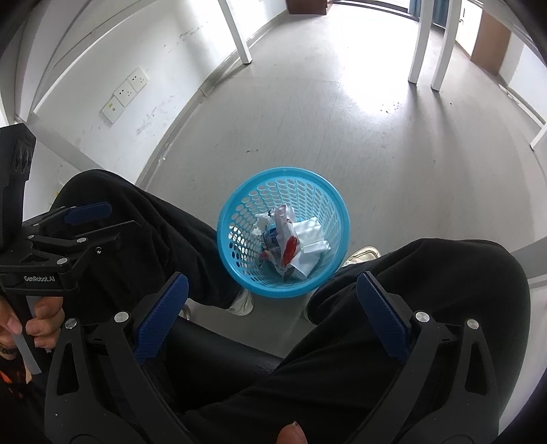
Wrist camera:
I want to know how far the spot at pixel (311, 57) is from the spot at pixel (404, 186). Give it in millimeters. Approximately 972 mm
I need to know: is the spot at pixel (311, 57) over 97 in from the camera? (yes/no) No
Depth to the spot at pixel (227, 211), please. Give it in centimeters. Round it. Approximately 44 cm
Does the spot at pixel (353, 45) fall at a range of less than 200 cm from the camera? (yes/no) Yes
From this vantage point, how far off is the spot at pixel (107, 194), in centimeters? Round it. Approximately 22 cm
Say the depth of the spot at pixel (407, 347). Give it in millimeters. Approximately 57 mm
